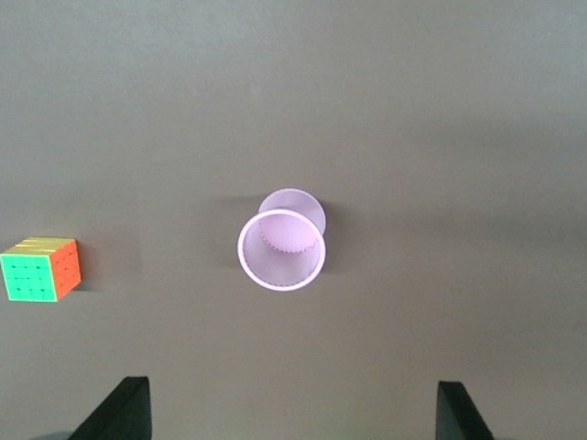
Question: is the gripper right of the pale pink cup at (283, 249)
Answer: Yes

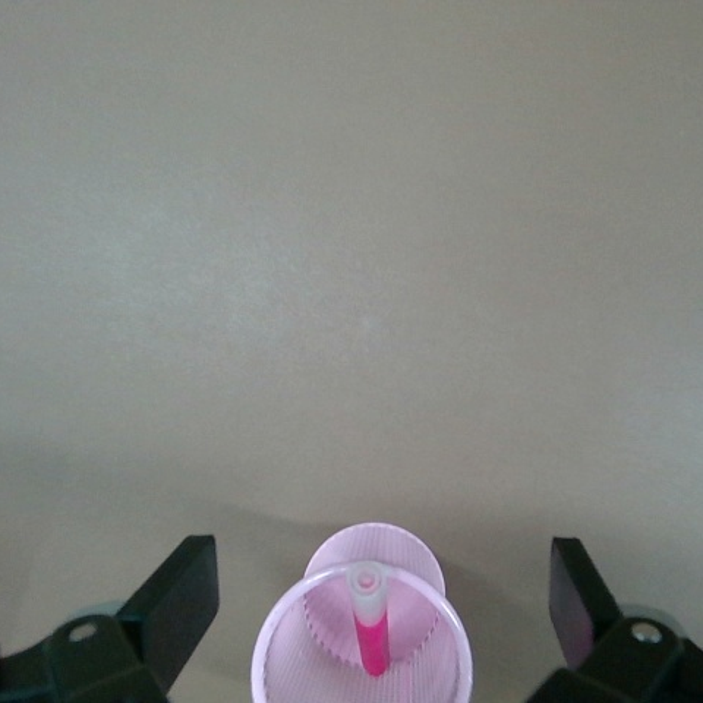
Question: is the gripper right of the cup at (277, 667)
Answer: Yes

